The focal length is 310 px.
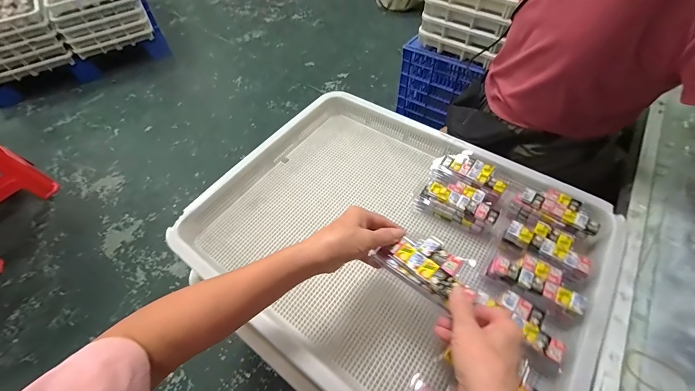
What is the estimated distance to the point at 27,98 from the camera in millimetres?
2036

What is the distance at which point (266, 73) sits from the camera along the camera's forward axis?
6.611 feet

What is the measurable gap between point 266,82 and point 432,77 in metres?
1.089

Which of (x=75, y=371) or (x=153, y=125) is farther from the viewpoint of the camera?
(x=153, y=125)

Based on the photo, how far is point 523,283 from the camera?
1.449ft

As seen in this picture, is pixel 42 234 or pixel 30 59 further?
pixel 30 59

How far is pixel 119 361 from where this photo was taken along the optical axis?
0.277m

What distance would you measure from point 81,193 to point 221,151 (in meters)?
0.711

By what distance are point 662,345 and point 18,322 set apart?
1.873 meters

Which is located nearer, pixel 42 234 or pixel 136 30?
pixel 42 234

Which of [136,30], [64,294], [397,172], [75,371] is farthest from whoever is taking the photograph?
[136,30]

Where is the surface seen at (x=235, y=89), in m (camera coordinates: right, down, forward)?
(-0.703, -0.663, 1.936)

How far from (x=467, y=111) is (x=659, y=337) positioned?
21.41 inches

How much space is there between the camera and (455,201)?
0.532m

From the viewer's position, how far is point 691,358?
0.403 metres

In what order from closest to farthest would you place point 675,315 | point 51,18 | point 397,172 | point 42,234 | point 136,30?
1. point 675,315
2. point 397,172
3. point 42,234
4. point 51,18
5. point 136,30

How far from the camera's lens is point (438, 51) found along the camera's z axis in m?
1.303

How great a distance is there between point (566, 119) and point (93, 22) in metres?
2.453

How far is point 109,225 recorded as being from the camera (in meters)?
1.406

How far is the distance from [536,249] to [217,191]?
554 millimetres

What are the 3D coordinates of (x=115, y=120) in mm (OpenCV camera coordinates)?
(-1369, -440, 1822)

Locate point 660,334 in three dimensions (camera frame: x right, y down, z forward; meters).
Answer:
(0.428, 0.190, 0.423)

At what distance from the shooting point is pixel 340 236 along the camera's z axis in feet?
1.148
